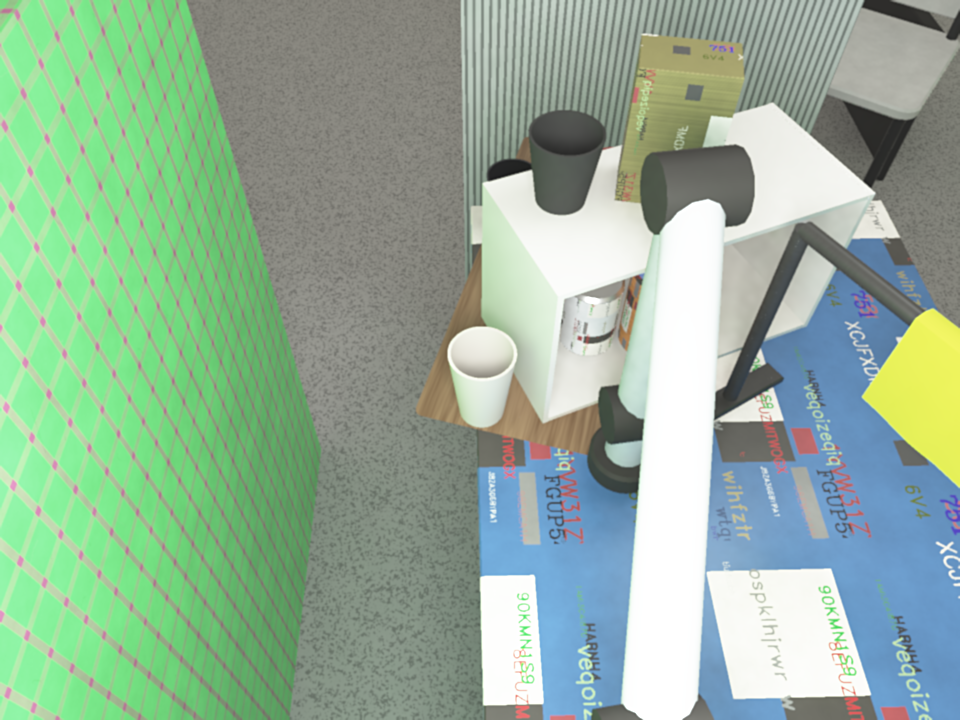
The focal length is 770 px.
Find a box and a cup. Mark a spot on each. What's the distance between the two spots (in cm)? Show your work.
Box: pixel (677, 101), depth ~ 76.0 cm
Cup: pixel (482, 362), depth ~ 94.8 cm
Difference across the image ~ 32.0 cm
Depth difference = 94.8 - 76.0 = 18.8 cm
Straight-line distance = sqrt(difference across the image**2 + depth difference**2) = sqrt(32.0**2 + 18.8**2) = 37.1 cm
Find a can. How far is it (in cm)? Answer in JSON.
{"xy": [591, 319], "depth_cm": 95.6}
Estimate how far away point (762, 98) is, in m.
1.426
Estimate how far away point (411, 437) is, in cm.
180.8
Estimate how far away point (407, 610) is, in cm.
155.6
